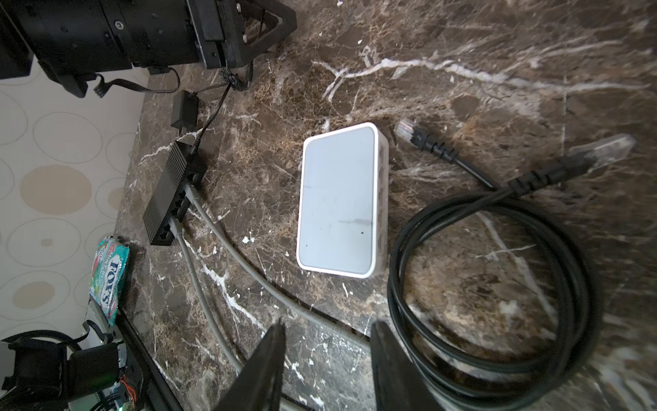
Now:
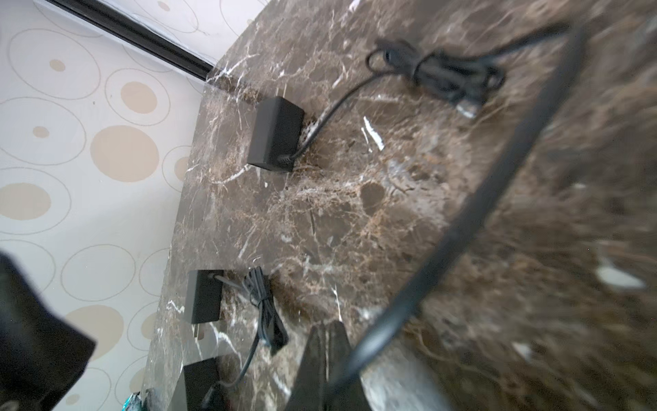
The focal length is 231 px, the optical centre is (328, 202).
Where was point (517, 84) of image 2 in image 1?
out of view
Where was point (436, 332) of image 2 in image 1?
[301, 46]
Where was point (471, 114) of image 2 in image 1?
out of view
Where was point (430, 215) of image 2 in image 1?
[303, 9]
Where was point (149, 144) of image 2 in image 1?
hidden
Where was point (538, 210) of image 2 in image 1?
out of view
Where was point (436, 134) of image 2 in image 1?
out of view
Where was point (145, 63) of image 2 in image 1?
out of view
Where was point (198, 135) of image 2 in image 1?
hidden
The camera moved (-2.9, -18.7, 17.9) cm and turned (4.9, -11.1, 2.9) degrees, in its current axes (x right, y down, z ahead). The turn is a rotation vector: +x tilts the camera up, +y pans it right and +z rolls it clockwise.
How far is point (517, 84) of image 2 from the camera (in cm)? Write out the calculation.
In image 1: out of view, so can't triangulate
Estimated depth ≈ 8.6 cm
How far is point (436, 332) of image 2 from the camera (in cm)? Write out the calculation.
In image 1: (301, 46)
Lens distortion: small, but non-square pixels can throw off triangulation
Estimated depth ≈ 9.1 cm
